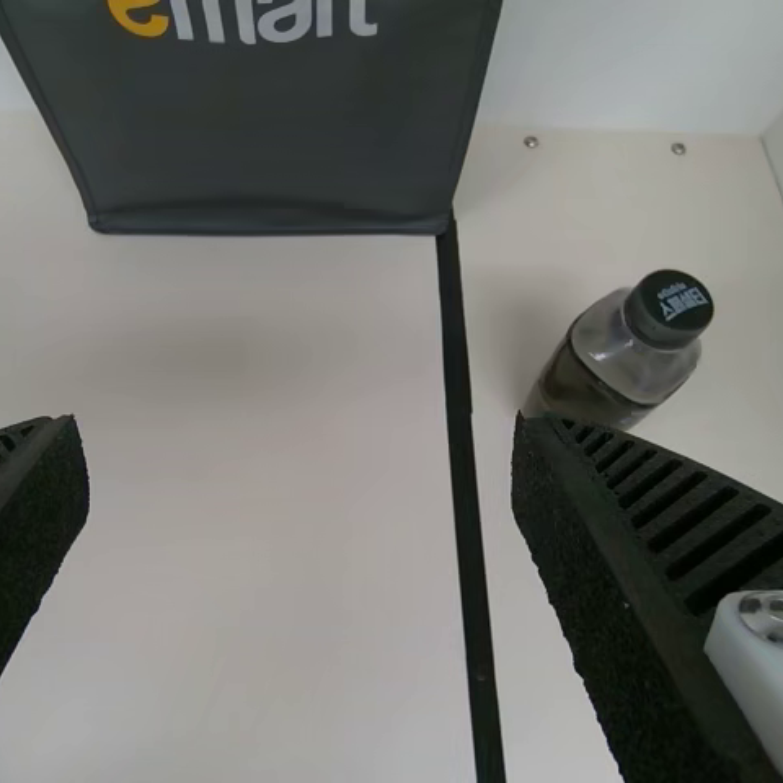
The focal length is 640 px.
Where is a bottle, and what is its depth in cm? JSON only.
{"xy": [614, 362], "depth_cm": 35.1}
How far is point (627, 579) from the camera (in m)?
0.074
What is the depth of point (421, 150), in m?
0.456
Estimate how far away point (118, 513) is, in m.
0.428
